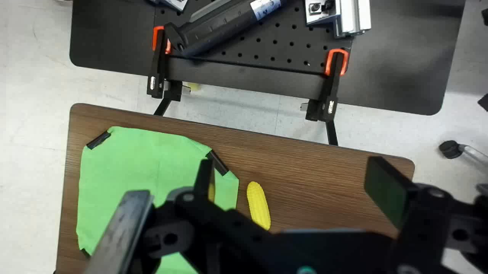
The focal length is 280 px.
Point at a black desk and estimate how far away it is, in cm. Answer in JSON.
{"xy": [251, 76], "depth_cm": 50.7}
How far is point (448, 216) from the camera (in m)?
0.100
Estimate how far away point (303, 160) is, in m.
0.507
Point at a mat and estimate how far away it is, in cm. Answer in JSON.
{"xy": [141, 168], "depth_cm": 53.0}
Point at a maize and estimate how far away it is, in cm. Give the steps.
Location: (258, 203)
Opposite edges: (248, 208), (268, 204)
Apparent size = √((268 - 248)² + (208 - 204)²) = 20 px
Physical size ≈ 3.4 cm
Depth = focal length · physical size / apparent size = 280 · 3.4 / 20 = 47.6 cm
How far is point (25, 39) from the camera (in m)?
1.251
